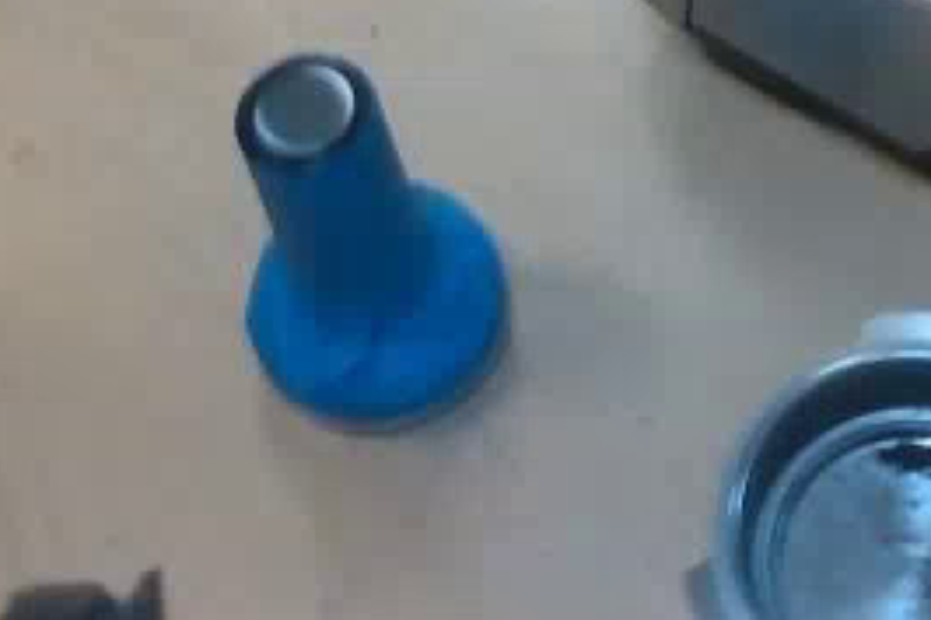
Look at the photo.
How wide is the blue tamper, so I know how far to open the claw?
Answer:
1.7 inches
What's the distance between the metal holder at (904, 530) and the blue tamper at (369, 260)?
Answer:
4.2 inches
